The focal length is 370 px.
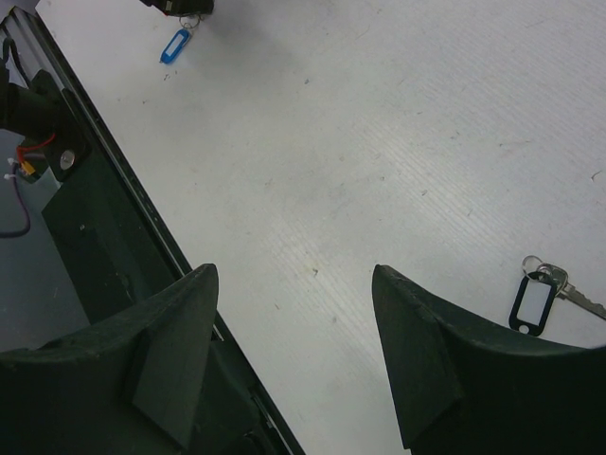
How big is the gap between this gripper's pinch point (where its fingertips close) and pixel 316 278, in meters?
0.191

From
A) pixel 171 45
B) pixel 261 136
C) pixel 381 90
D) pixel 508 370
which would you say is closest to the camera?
pixel 508 370

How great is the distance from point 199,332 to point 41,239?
515 mm

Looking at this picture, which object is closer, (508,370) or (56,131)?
(508,370)

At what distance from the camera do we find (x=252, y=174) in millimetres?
386

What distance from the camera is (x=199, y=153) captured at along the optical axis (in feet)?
1.381

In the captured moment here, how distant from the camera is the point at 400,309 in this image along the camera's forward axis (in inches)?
4.39

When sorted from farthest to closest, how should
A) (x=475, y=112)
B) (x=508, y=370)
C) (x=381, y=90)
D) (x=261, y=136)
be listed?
(x=261, y=136)
(x=381, y=90)
(x=475, y=112)
(x=508, y=370)

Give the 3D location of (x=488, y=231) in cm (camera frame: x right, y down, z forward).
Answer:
(14.3, 0.4, 28.4)

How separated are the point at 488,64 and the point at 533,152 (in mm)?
83

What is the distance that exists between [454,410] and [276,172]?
318 mm

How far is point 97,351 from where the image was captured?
0.216 feet

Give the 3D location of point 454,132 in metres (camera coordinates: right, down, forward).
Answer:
(0.127, -0.078, 0.307)

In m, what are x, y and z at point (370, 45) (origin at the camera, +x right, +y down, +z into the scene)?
(0.066, -0.172, 0.352)

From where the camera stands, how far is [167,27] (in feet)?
1.566

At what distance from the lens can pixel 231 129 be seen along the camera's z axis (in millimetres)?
407

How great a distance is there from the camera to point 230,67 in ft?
1.382

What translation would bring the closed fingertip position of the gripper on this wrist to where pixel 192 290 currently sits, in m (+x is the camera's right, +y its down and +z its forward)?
(-0.031, 0.001, -0.032)

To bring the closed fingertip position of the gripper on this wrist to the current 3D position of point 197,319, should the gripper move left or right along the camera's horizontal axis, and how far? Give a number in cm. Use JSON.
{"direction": "left", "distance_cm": 3.1}

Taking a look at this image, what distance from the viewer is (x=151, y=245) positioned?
0.430 meters

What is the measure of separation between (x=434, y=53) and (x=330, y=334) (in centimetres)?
26.1

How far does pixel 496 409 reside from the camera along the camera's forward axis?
0.198ft

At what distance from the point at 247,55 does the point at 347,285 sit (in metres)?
0.276

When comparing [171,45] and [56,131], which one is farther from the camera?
[56,131]

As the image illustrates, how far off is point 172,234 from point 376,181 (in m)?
0.234

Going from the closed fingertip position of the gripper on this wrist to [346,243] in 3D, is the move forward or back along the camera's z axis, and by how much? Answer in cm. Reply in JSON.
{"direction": "forward", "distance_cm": 18.2}

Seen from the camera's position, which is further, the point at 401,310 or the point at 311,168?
the point at 311,168
